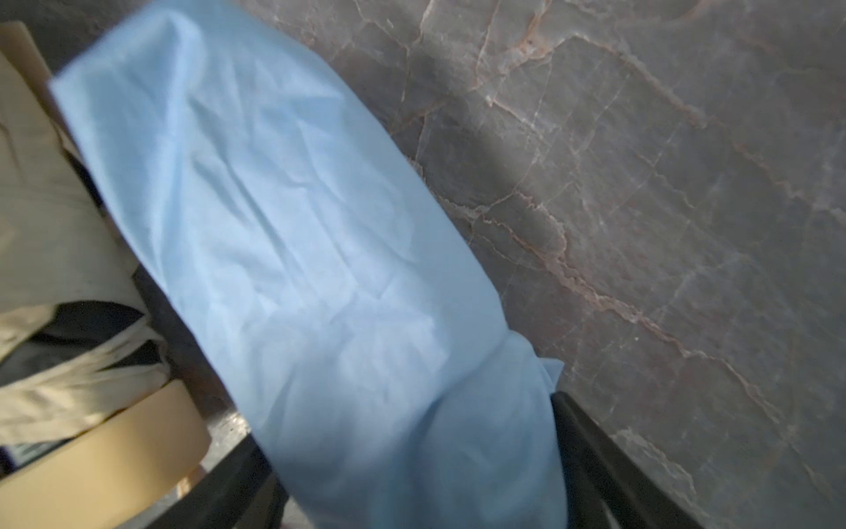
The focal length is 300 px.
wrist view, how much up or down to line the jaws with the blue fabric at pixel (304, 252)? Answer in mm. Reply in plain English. Just 62 mm up.
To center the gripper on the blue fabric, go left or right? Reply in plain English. It's left for the blue fabric.
